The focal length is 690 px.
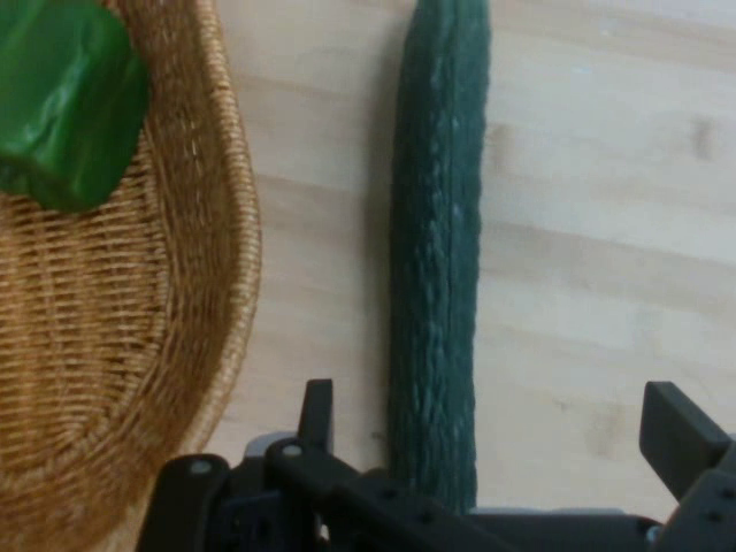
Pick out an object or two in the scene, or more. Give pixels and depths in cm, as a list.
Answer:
- cucumber (437, 265): 28.2 cm
- pepper (63, 104): 25.6 cm
- basket (231, 265): 24.6 cm

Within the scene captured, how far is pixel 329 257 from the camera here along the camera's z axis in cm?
31.7

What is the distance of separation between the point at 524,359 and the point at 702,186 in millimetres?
119

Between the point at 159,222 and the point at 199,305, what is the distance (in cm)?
4.4

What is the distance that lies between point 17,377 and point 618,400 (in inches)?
10.17

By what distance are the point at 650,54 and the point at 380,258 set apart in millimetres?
169

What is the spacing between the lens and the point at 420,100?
0.973 ft

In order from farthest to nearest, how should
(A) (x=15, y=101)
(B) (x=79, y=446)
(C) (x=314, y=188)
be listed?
1. (C) (x=314, y=188)
2. (B) (x=79, y=446)
3. (A) (x=15, y=101)

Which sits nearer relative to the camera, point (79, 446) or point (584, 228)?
point (79, 446)

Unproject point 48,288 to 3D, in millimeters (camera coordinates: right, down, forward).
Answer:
(-138, 6, 304)

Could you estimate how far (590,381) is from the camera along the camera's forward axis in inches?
12.19

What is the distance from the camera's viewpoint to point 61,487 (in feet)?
0.935

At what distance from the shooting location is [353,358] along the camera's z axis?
307mm

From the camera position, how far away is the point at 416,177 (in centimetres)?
29.1

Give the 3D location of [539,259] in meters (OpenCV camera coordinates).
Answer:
(0.079, -0.007, 0.320)

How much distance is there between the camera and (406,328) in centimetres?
28.4

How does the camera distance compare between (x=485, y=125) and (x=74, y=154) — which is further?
(x=485, y=125)

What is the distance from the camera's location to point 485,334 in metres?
0.312
